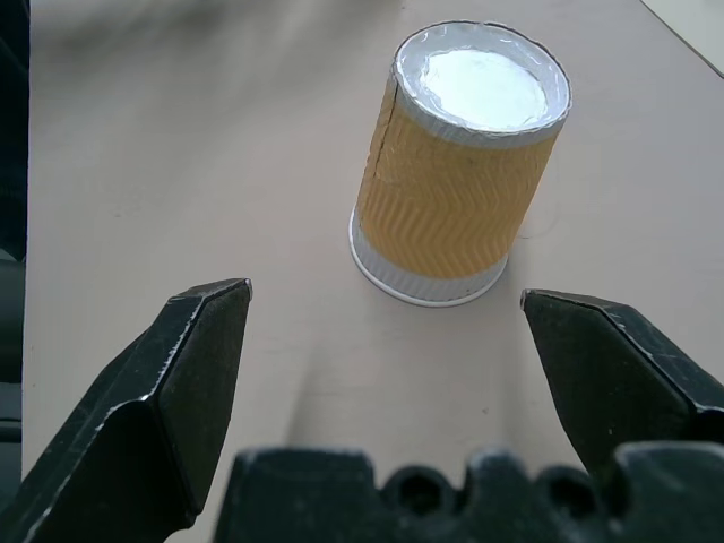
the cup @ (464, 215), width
approx. 5.6 cm
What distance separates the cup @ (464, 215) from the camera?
approx. 14.1 cm
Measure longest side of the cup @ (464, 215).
approx. 10.0 cm
